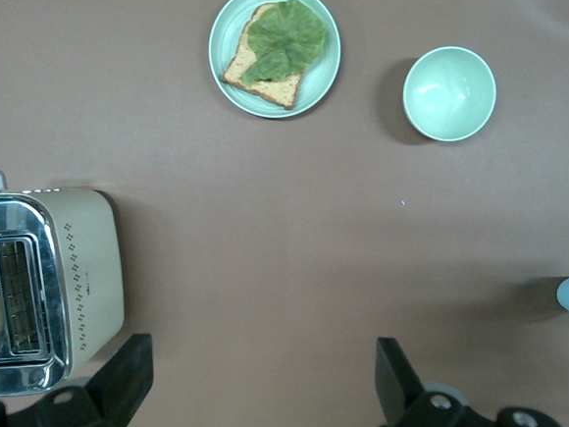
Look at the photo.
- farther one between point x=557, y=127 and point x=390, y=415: point x=557, y=127
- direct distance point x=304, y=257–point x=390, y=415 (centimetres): 50.5
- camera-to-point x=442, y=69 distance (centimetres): 57.6
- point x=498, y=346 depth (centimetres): 63.8
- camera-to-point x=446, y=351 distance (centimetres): 64.0
